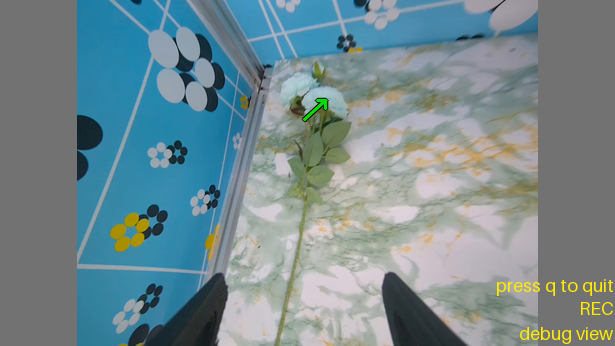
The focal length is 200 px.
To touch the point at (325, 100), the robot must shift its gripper 39 mm to the right, 37 mm up and 255 mm forward.
